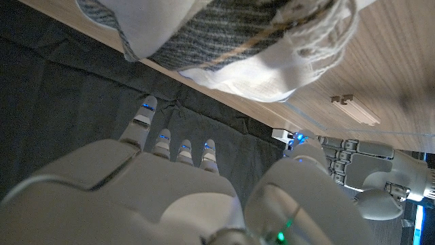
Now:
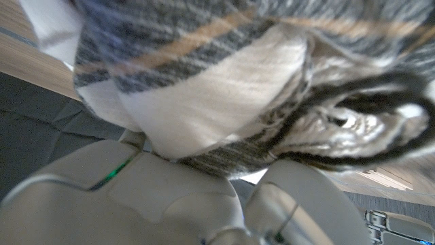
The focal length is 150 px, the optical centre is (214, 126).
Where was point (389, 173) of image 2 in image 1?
[363, 105]
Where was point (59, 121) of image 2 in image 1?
[43, 48]
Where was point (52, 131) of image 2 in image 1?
[36, 58]
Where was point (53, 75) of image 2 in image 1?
out of view
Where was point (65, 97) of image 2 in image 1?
[44, 20]
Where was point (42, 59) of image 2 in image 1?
out of view
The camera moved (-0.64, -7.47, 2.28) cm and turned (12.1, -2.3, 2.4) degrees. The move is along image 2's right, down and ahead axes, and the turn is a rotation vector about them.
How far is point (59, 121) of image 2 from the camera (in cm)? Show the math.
In image 1: (43, 48)
Lens distortion: small, but non-square pixels can throw off triangulation
Estimated depth ≈ 45.6 cm
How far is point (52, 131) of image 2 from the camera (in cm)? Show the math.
In image 1: (36, 58)
Lens distortion: small, but non-square pixels can throw off triangulation
Estimated depth ≈ 45.0 cm
